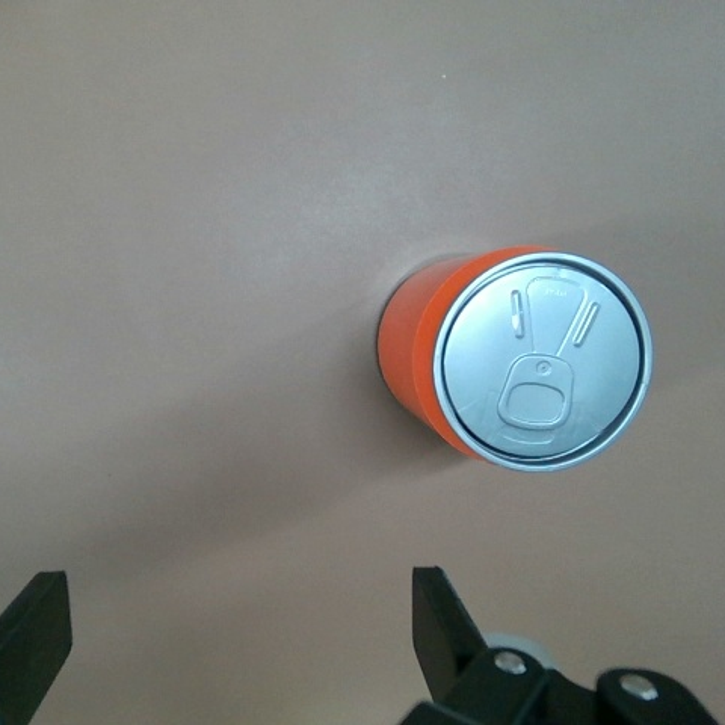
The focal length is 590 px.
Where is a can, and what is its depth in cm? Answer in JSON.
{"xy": [515, 348], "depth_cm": 43.3}
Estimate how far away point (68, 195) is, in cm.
61.4
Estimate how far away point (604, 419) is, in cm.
44.1
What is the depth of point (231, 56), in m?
0.595
